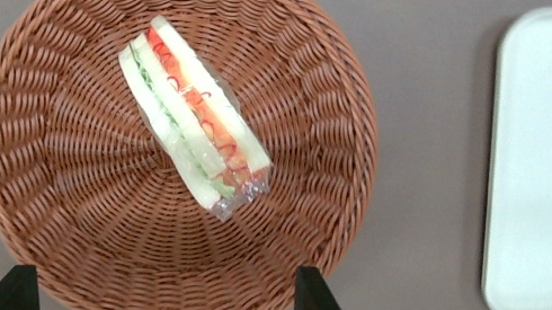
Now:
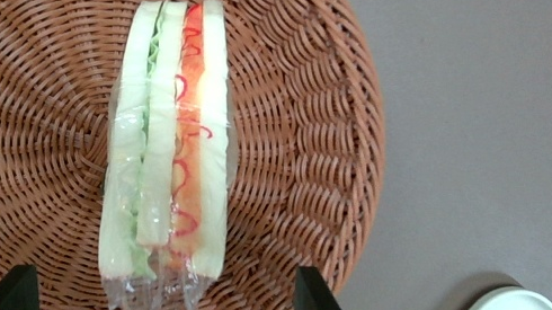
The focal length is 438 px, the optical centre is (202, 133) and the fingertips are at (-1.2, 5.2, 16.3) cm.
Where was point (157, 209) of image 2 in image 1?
[206, 153]
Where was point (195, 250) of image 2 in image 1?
[246, 159]
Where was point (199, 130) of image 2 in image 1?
[201, 96]
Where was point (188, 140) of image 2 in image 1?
[199, 106]
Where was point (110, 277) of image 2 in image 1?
[210, 207]
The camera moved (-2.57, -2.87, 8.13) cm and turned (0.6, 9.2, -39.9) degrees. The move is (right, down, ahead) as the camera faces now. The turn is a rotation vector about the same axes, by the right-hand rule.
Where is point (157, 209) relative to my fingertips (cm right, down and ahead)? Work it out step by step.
Match in image 1: (206, 153)
Lens distortion: small
Corrected for the turn = (206, 153) rotated by (-0.6, -9.2, 39.9) degrees = (125, 132)
Parallax in y = 132 - 209 = -77 px
Pixels from centre = 132 - 133 = -1 px
Depth = (focal length * move down - pixels from centre * move ahead) / parallax = (438 * (-2.87) - (-1) * 8.13) / (-77) = (-1257.06 - (-8.13)) / (-77) = -1248.93 / (-77) = 16.2 cm
Right of the camera = (x - centre x) * depth / focal length = (157 - 202) * 16.2 / 438 = -1.7 cm
Down from the camera = (y - centre y) * depth / focal length = (209 - 133) * 16.2 / 438 = 2.8 cm
From the fingertips = (right, down, depth) - fingertips = (-1.7, 2.8, 16.2) - (-1.2, 5.2, 16.3) = (-0.5, -2.4, -0.1) cm
Would the fingertips close on that exact spot? no
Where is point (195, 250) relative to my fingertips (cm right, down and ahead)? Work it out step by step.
Match in image 1: (246, 159)
Lens distortion: small
Corrected for the turn = (246, 159) rotated by (-0.6, -9.2, 39.9) degrees = (153, 162)
Parallax in y = 162 - 250 = -88 px
Pixels from centre = 162 - 133 = 29 px
Depth = (focal length * move down - pixels from centre * move ahead) / parallax = (438 * (-2.87) - 29 * 8.13) / (-88) = (-1257.06 - 235.77) / (-88) = -1492.83 / (-88) = 17.0 cm
Right of the camera = (x - centre x) * depth / focal length = (195 - 202) * 17.0 / 438 = -0.3 cm
Down from the camera = (y - centre y) * depth / focal length = (250 - 133) * 17.0 / 438 = 4.5 cm
From the fingertips = (right, down, depth) - fingertips = (-0.3, 4.5, 17.0) - (-1.2, 5.2, 16.3) = (0.9, -0.7, 0.7) cm
Would the fingertips close on that exact spot? maybe
